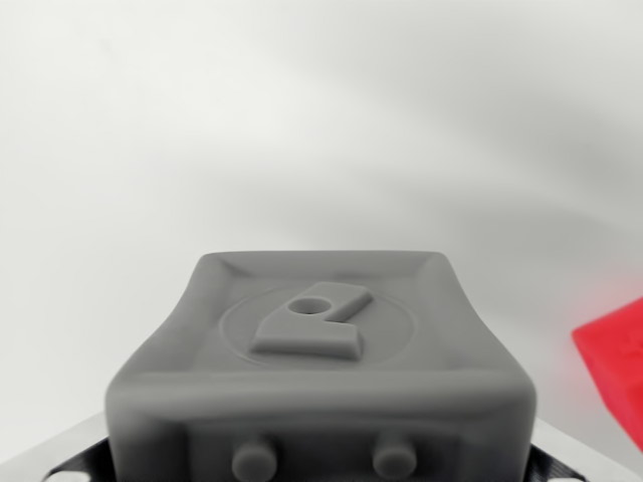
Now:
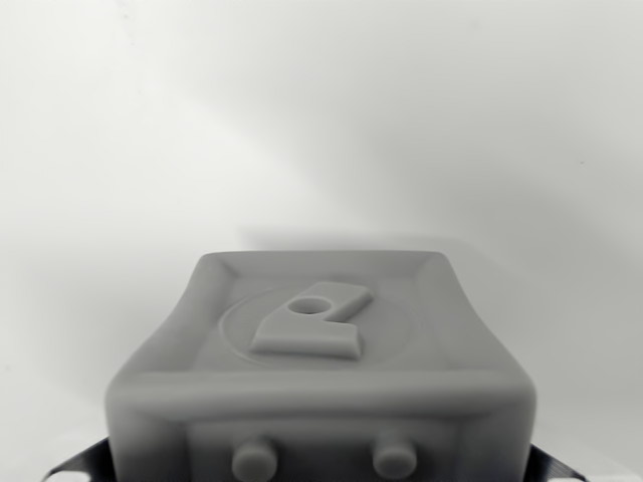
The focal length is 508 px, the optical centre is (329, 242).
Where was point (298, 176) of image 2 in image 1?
[216, 113]
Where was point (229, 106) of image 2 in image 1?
[169, 84]
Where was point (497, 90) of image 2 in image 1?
[307, 40]
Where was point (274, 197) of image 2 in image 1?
[206, 128]
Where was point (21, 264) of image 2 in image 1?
[81, 199]
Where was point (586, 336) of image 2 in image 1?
[402, 169]
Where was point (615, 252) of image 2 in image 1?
[401, 115]
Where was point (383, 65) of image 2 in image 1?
[243, 42]
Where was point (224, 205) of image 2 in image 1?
[180, 139]
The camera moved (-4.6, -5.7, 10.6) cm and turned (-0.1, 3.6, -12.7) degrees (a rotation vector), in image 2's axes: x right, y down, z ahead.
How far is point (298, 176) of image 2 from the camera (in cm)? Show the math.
Same point in image 1: (216, 113)
Lens distortion: small
Without the rotation = (216, 113) rotated by (0.1, -3.6, 12.7) degrees = (214, 85)
Parallax in y = 85 - 176 = -91 px
Pixels from centre = 85 - 242 = -157 px
Depth = (focal length * move down - pixels from centre * move ahead) / parallax = (508 * (-5.7) - (-157) * 10.6) / (-91) = (-2895.6 - (-1664.2)) / (-91) = -1231.4 / (-91) = 13.5 cm
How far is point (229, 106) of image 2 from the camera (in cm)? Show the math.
Same point in image 1: (169, 84)
Lens distortion: small
Without the rotation = (169, 84) rotated by (0.1, -3.6, 12.7) degrees = (173, 44)
Parallax in y = 44 - 106 = -62 px
Pixels from centre = 44 - 242 = -198 px
Depth = (focal length * move down - pixels from centre * move ahead) / parallax = (508 * (-5.7) - (-198) * 10.6) / (-62) = (-2895.6 - (-2098.8)) / (-62) = -796.8 / (-62) = 12.9 cm
